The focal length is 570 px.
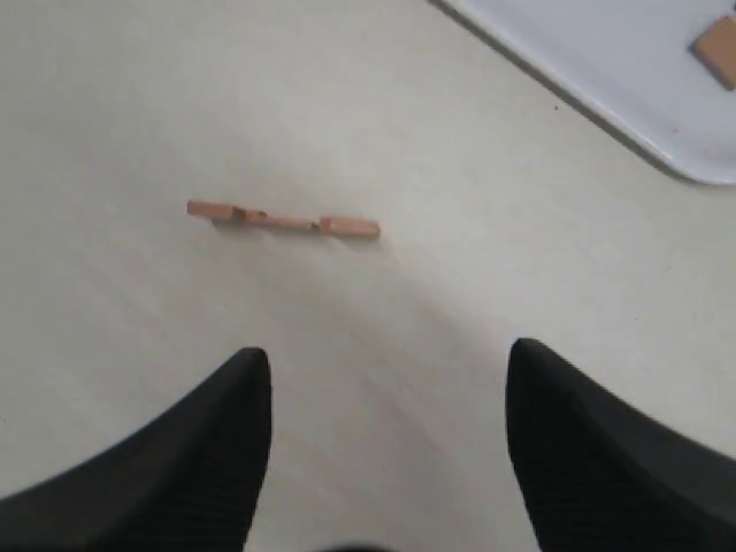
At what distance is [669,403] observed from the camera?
0.769ft

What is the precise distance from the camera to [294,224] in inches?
9.68

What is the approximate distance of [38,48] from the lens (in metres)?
0.262

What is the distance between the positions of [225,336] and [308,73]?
0.401ft

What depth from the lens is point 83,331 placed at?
257 mm

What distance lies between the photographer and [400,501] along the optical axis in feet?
0.800

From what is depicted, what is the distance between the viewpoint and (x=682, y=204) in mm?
235

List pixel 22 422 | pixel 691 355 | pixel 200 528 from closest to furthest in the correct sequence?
pixel 200 528, pixel 691 355, pixel 22 422

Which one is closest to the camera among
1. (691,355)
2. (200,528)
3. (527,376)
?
(200,528)

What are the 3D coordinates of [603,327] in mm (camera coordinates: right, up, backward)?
(98, -31, -237)

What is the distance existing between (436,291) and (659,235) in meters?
0.094

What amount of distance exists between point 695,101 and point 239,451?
0.229 m

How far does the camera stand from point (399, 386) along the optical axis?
0.802ft

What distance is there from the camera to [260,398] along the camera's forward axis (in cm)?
10.9

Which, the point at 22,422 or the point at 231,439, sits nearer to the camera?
the point at 231,439

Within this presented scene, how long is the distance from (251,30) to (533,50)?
123mm

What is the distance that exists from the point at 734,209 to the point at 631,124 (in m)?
0.054

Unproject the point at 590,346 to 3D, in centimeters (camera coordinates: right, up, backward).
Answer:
(9.3, -3.9, -23.8)

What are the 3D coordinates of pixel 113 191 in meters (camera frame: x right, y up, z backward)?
(-0.114, 0.028, -0.257)

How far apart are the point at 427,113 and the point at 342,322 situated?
0.322ft

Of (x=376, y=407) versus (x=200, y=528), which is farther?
(x=376, y=407)

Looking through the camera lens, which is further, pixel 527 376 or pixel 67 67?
pixel 67 67

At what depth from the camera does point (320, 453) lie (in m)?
0.247
